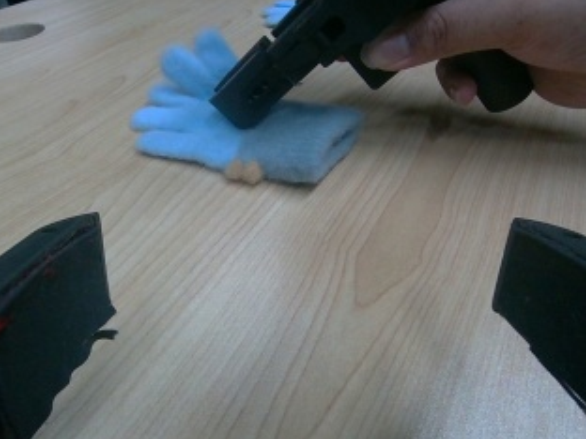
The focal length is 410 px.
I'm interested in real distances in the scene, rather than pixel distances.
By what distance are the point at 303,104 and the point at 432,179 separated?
7.9cm

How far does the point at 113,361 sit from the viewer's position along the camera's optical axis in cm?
12.9

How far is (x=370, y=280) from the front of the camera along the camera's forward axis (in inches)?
6.15

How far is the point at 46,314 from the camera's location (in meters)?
0.066

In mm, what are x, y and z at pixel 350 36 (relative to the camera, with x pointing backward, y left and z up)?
(-162, -22, 72)

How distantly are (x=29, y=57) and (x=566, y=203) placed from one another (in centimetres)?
38.3

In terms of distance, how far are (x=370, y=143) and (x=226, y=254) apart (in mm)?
107

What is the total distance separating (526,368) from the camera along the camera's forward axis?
0.132 meters

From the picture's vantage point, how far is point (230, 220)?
0.587 feet

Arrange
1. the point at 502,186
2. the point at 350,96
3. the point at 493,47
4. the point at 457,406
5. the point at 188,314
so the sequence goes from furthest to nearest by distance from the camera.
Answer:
the point at 350,96 > the point at 502,186 > the point at 493,47 > the point at 188,314 > the point at 457,406

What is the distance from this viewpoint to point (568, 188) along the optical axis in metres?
0.198

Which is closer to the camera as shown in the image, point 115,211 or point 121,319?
point 121,319

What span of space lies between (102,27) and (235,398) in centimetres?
37.6

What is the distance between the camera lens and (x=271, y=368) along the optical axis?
5.10 inches

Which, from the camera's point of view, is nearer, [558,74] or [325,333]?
[325,333]

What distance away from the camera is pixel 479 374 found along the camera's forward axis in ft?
0.427

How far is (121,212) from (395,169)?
0.134 m

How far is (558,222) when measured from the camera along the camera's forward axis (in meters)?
0.181

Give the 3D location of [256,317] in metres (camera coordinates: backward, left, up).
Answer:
(-0.143, 0.013, -0.035)

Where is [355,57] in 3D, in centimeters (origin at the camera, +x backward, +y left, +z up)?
(-18.7, -2.8, 7.4)

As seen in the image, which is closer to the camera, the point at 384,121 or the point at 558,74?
the point at 558,74

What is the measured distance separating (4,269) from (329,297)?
10.8cm

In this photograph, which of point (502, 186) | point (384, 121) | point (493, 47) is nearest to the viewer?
point (493, 47)
